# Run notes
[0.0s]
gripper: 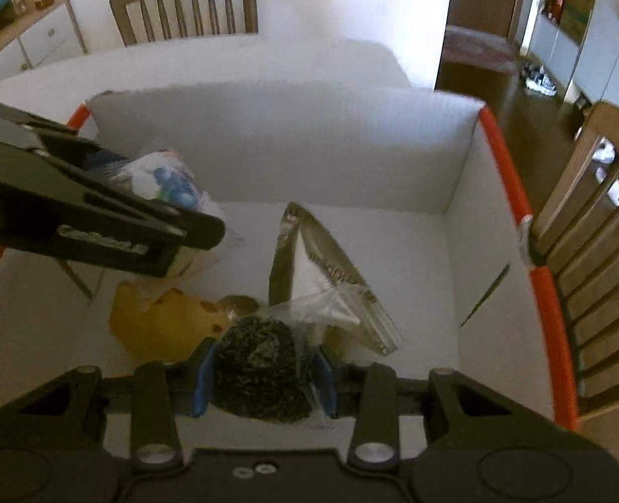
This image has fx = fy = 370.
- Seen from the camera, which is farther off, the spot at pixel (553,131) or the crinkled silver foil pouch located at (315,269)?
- the spot at pixel (553,131)
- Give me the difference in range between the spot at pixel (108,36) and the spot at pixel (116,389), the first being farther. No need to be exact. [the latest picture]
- 97 centimeters
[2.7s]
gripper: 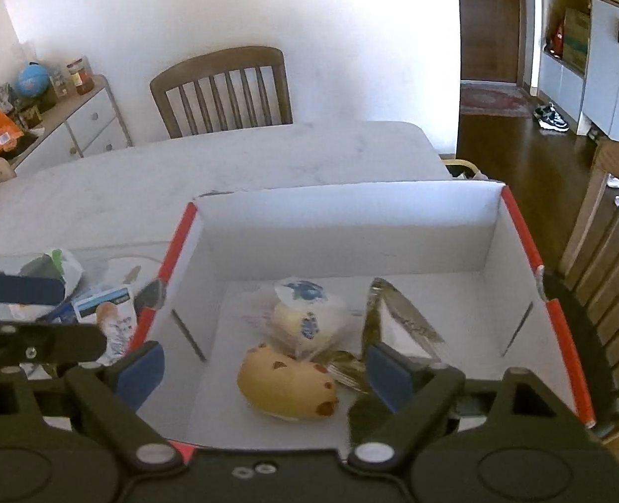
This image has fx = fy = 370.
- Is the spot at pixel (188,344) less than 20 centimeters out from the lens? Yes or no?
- no
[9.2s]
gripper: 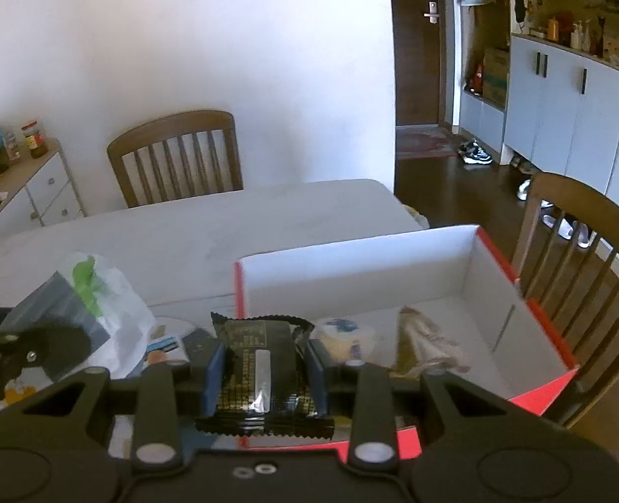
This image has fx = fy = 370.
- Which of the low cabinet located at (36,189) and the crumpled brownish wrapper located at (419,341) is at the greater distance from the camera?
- the low cabinet
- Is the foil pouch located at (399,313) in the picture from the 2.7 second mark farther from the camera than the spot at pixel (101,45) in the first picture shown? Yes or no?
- no
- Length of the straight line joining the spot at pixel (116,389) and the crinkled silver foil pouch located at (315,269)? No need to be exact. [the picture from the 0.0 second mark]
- 13 centimeters
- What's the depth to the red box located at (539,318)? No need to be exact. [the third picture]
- 29 centimeters
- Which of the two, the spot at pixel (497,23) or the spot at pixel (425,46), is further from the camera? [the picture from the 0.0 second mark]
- the spot at pixel (497,23)
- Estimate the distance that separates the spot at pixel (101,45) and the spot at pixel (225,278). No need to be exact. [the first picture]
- 134 centimeters
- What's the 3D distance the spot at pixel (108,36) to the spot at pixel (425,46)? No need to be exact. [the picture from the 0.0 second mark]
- 113 centimeters
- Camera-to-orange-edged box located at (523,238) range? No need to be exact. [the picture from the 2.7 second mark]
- 24 centimeters
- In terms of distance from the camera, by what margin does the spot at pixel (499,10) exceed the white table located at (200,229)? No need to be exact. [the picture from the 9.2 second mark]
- 146 centimeters
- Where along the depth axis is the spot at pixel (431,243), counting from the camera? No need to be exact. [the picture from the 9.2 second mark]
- 41 centimeters
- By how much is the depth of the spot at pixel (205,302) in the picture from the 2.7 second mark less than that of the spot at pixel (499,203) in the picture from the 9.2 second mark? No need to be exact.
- 178 centimeters
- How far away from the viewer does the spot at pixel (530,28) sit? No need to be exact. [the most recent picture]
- 184 centimeters
